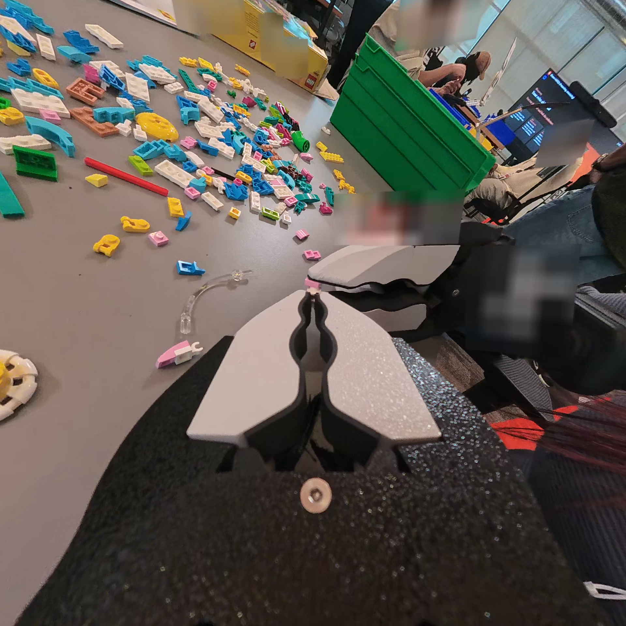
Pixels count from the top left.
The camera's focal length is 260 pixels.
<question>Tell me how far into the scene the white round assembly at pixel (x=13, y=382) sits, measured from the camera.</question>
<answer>Its depth is about 10.2 cm.</answer>
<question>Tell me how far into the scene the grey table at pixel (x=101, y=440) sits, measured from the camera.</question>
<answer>Its depth is about 10.6 cm.</answer>
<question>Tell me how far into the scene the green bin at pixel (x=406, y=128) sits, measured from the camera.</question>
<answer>Its depth is about 43.7 cm.</answer>
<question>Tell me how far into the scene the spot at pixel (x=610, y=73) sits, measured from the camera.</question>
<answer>Its depth is about 408.1 cm.</answer>
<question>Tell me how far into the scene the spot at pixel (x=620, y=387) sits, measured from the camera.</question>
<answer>Its depth is about 13.2 cm.</answer>
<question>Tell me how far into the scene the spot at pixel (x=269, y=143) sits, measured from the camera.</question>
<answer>Its depth is about 31.5 cm.</answer>
